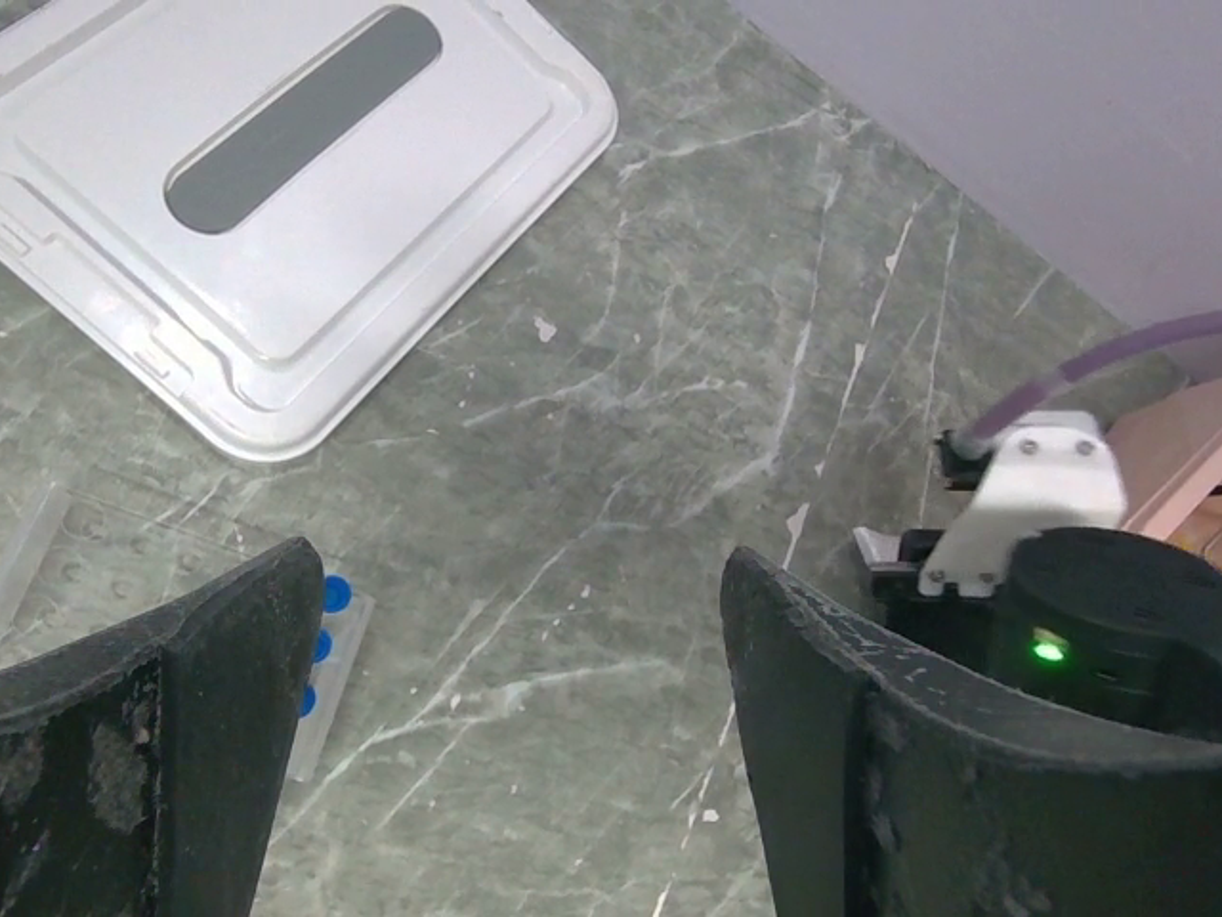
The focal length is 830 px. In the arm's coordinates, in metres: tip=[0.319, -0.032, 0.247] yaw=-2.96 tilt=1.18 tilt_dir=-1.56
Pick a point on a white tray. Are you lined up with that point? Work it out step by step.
White tray: at (249, 172)
Spot straight below the gripper: (330, 630)
Offset right in the image: about -0.056 m
Offset up in the image: about 0.203 m
Image right, in the arm's axes = (cos(yaw), sin(yaw)) = (cos(-2.96), sin(-2.96)) = (-0.984, -0.181)
Image up, in the arm's axes = (-sin(yaw), cos(yaw)) = (0.181, -0.984)
Move = offset right * image right + offset up * image up = -0.056 * (-0.984, -0.181) + 0.203 * (0.181, -0.984) = (0.092, -0.190) m
Target = tip + move = (0.319, -0.032) + (0.092, -0.190) = (0.411, -0.222) m
Length of the move = sqrt(0.092^2 + (-0.190)^2) = 0.211 m
Lined up (within 0.02 m)? 0.211 >= 0.02, so no
